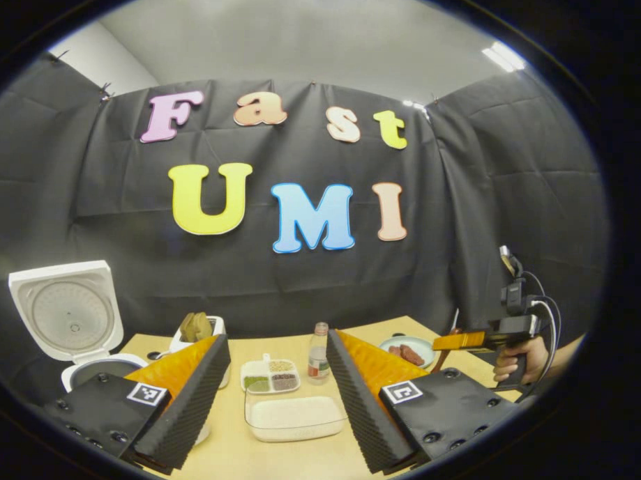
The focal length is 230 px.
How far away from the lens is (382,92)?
1.11m

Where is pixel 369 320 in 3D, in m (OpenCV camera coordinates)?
(0.260, 0.456, 1.039)

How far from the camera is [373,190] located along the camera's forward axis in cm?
104.1

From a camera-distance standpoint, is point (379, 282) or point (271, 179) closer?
point (271, 179)

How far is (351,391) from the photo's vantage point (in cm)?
8.5

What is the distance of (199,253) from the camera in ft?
2.60

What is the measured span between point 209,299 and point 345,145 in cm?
101.8

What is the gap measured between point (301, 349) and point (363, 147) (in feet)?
3.47

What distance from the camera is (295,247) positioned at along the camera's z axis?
0.93 meters

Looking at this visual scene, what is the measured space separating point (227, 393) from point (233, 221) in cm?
72.0

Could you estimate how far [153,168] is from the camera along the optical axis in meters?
0.70

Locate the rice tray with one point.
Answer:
(295, 417)

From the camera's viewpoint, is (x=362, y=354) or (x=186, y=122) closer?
(x=362, y=354)

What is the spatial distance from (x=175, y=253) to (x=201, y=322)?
0.39m

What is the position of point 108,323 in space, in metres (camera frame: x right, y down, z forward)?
(-0.476, 0.231, 0.301)

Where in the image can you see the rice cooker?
[72,327]

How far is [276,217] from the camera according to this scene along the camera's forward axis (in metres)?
0.91

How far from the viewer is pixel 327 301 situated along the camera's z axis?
97.9 cm

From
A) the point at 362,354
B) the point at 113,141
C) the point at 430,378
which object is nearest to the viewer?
the point at 430,378
